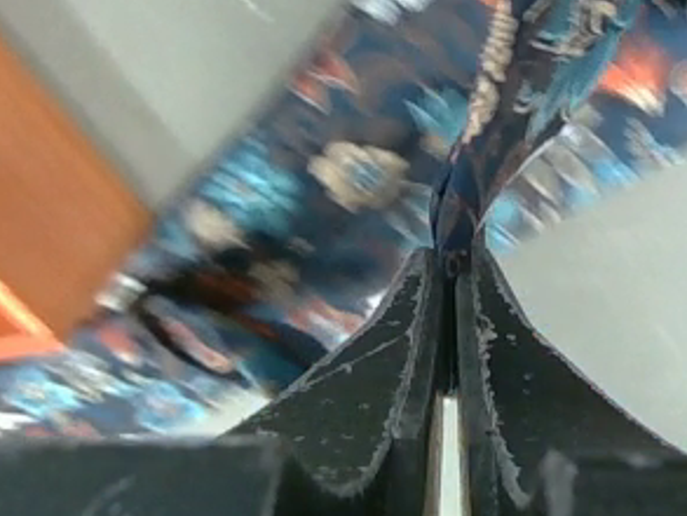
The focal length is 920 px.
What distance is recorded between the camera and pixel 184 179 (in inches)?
10.46

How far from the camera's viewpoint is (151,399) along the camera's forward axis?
34.5cm

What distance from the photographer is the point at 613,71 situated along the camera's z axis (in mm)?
168

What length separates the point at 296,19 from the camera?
0.209m

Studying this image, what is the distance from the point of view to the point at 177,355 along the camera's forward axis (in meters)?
0.313

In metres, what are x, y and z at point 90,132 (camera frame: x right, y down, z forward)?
(-0.069, -0.035, 0.264)

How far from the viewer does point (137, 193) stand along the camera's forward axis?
0.910 ft

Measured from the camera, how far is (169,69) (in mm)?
236

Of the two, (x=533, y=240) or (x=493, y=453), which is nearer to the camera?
(x=493, y=453)

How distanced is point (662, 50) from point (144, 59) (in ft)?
0.436

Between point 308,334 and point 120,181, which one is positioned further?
point 308,334

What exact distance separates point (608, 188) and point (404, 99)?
52 millimetres

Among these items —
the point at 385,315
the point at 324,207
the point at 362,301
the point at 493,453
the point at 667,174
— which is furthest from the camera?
the point at 362,301

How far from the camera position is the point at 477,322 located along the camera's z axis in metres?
0.108

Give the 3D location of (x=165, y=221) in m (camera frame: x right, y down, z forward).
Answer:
(-0.052, -0.011, 0.281)

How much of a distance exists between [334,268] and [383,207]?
3.2 cm

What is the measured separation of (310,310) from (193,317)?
0.126 ft

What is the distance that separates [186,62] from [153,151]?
38mm

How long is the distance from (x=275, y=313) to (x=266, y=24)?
10.4cm

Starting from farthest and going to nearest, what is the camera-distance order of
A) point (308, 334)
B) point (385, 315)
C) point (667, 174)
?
point (308, 334)
point (667, 174)
point (385, 315)

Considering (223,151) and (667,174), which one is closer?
(667,174)

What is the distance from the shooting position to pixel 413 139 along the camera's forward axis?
8.59 inches

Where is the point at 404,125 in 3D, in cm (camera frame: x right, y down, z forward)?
(1.5, -3.2, 21.7)
